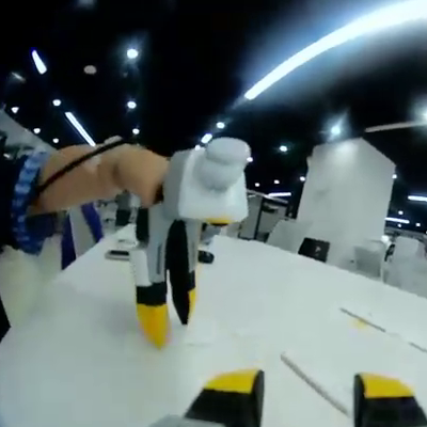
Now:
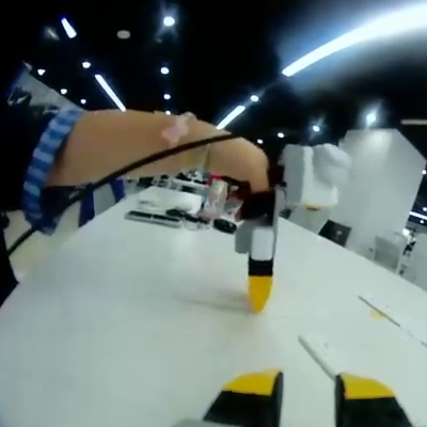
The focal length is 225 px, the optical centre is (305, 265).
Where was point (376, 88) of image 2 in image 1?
[338, 99]
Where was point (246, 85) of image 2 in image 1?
[211, 113]
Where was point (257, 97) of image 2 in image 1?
[223, 124]
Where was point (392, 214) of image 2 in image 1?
[368, 222]
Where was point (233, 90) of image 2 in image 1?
[199, 119]
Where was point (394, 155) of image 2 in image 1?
[363, 164]
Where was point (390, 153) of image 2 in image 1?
[358, 163]
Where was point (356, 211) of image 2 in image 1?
[332, 226]
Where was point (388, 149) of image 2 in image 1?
[356, 160]
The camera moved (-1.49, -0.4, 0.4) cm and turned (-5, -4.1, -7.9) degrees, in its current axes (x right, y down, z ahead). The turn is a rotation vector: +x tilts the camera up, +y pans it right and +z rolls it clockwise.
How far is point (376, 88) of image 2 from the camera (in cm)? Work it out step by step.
Match in image 1: (338, 99)
Lens distortion: too large to triangulate
Depth by eye ~ 211.2 cm
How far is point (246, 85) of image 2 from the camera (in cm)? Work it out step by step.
Match in image 1: (211, 113)
Lens distortion: too large to triangulate
Depth by eye ~ 275.0 cm
